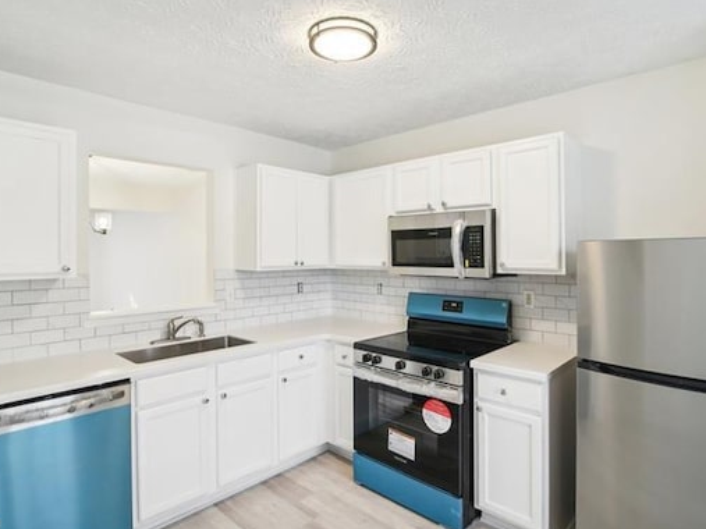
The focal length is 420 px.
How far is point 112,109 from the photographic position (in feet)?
8.91

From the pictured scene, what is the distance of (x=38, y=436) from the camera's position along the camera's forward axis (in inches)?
77.2

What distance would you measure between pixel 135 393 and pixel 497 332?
2209 millimetres

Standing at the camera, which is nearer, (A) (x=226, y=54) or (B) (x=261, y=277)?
(A) (x=226, y=54)

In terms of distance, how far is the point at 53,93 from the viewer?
8.11 feet

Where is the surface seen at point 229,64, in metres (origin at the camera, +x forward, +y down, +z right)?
(2.22, -1.07, -0.66)

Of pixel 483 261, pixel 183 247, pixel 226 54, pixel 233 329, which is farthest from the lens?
pixel 183 247

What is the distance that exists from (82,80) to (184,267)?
1942 mm

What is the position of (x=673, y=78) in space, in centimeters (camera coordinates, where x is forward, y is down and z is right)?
(225, -102, 175)

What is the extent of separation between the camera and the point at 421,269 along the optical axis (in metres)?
2.93

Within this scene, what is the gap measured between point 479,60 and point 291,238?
6.25 feet

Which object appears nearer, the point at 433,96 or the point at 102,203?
the point at 433,96

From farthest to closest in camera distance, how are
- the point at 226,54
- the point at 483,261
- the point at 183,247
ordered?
the point at 183,247 > the point at 483,261 > the point at 226,54

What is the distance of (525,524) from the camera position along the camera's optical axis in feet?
7.28

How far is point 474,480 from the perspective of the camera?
2.40 m

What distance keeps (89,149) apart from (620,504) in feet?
11.3

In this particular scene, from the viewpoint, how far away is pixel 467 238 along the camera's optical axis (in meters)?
2.66

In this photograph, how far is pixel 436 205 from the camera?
290 cm

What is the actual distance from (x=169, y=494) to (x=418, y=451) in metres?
1.44

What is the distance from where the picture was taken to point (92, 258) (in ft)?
14.1

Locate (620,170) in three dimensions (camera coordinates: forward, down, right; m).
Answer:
(2.45, -0.56, 1.58)

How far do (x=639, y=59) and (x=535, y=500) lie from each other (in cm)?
236
